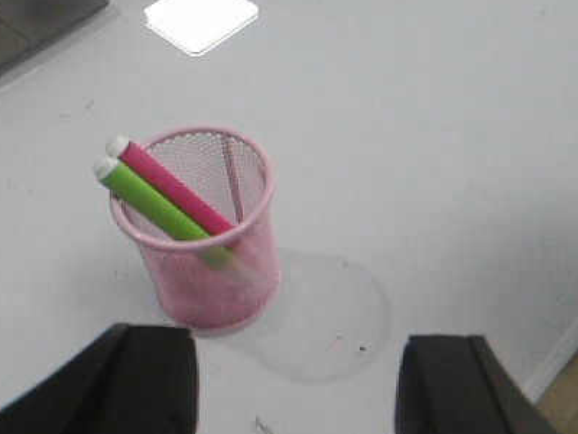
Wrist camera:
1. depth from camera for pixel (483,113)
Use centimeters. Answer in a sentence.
Measured from the camera, pixel (483,113) is 53.6 cm away.
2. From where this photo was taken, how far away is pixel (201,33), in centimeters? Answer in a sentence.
The distance between the camera and pixel (201,33) comes out to 61.8 cm.
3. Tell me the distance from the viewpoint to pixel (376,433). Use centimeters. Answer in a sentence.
The range from the camera to pixel (376,433) is 39.5 cm.
